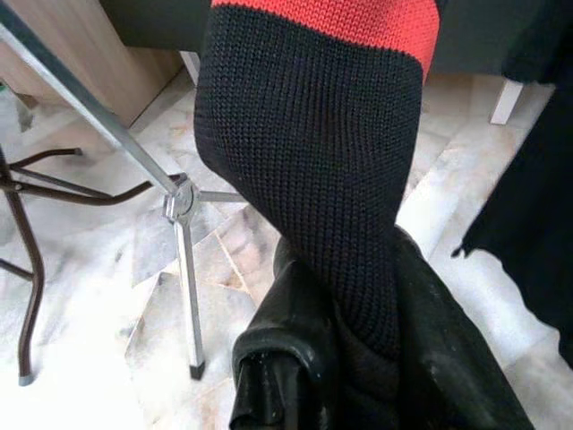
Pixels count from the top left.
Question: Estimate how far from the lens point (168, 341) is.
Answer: Around 0.800 meters

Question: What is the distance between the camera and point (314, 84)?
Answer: Around 0.068 meters

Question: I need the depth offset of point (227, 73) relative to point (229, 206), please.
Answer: Around -0.934 meters

